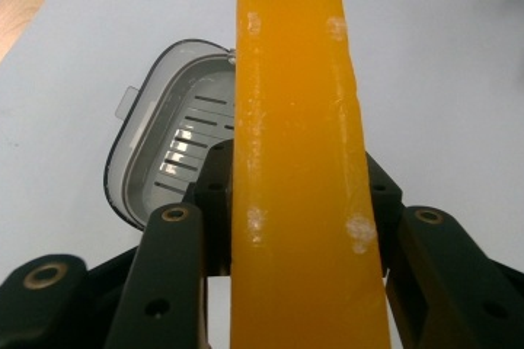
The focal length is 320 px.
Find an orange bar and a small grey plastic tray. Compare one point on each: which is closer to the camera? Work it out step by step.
Orange bar: pixel (309, 297), depth ≈ 6.9 cm
Small grey plastic tray: pixel (178, 119), depth ≈ 21.4 cm
Depths: 6.9 < 21.4
Closer: orange bar
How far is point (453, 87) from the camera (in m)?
0.250
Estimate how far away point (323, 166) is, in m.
0.079
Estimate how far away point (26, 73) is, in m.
0.259
